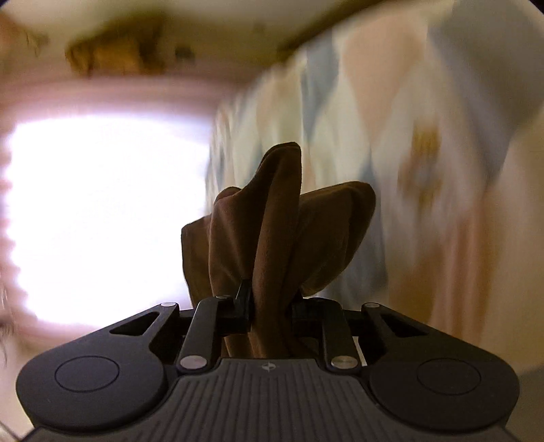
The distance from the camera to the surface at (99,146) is 1.40 m.
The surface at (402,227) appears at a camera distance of 0.20 m.
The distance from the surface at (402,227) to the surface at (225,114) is 0.90 m.
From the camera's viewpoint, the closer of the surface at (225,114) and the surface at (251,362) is the surface at (251,362).
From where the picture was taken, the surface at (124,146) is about 1.49 m away.
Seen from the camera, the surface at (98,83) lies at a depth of 1.26 m.
